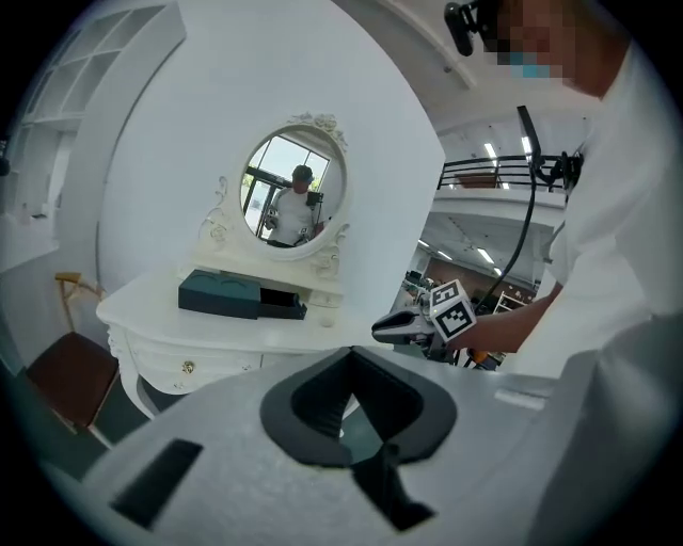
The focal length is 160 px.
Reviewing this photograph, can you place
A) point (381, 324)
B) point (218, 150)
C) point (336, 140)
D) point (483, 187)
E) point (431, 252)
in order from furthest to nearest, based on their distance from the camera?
point (431, 252), point (483, 187), point (336, 140), point (218, 150), point (381, 324)

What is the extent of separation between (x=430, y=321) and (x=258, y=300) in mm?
494

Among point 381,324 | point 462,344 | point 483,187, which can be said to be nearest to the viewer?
point 462,344

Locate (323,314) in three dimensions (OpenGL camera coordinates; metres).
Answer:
(-0.100, -0.202, -0.754)

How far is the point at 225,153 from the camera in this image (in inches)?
19.67

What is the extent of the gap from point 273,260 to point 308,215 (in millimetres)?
289

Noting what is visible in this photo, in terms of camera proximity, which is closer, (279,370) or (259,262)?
(279,370)

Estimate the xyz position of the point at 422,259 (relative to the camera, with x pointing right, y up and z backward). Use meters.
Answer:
(2.567, 0.414, -5.040)

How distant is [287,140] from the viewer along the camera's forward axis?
620mm

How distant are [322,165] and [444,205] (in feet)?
13.125

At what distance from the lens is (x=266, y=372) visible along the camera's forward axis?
0.073m

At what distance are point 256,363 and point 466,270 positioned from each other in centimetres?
702.1

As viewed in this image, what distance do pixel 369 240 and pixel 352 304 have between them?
45.0 cm

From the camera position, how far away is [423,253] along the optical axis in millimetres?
4980

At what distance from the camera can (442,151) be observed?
1.073 meters

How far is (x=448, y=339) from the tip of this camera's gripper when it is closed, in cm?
22.1

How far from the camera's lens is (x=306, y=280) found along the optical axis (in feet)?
2.600

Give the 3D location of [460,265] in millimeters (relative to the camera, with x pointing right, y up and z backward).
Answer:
(4412, 271, -5376)

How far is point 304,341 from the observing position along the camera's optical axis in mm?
510

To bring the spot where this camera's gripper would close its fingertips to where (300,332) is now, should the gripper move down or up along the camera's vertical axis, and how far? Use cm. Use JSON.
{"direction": "down", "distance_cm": 16.5}

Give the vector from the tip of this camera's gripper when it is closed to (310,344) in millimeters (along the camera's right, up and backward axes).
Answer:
(-124, -191, -396)

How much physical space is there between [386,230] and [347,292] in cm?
49.2

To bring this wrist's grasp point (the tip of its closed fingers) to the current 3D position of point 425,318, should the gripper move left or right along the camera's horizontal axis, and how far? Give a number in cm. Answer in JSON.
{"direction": "right", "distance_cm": 14.8}

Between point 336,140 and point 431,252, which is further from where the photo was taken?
point 431,252

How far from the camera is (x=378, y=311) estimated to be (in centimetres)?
127.6

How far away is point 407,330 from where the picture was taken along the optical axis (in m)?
0.290

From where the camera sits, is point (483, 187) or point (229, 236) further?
point (483, 187)
